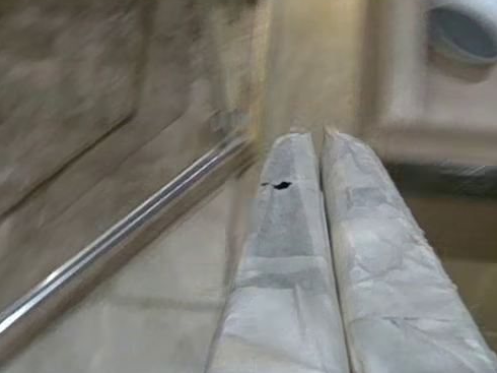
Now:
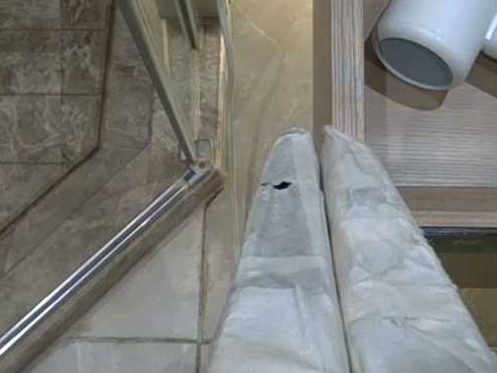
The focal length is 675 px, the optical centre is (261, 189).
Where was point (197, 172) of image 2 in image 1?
[232, 142]
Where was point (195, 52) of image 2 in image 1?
[234, 25]
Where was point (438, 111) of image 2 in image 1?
[482, 85]
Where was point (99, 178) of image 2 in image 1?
[135, 142]
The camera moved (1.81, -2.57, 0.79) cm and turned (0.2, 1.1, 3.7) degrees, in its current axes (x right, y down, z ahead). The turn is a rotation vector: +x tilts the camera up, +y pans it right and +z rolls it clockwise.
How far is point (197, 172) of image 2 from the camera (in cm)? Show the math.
Match in image 1: (232, 142)
Lens distortion: small
Without the rotation = (232, 142) rotated by (-0.2, -1.1, -3.7) degrees = (216, 147)
Disparity in y = 147 - 172 = -25 px
Pixels from centre = 147 - 189 = -42 px
Depth = (focal length * move down - pixels from centre * move ahead) / disparity = (675 * (-2.57) - (-42) * 0.79) / (-25) = (-1734.75 - (-33.18)) / (-25) = -1701.57 / (-25) = 68.1 cm
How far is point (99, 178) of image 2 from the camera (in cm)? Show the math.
Match in image 1: (135, 142)
Lens distortion: small
Without the rotation = (135, 142) rotated by (-0.2, -1.1, -3.7) degrees = (119, 153)
Disparity in y = 153 - 178 = -25 px
Pixels from centre = 153 - 189 = -36 px
Depth = (focal length * move down - pixels from centre * move ahead) / disparity = (675 * (-2.57) - (-36) * 0.79) / (-25) = (-1734.75 - (-28.44)) / (-25) = -1706.31 / (-25) = 68.3 cm
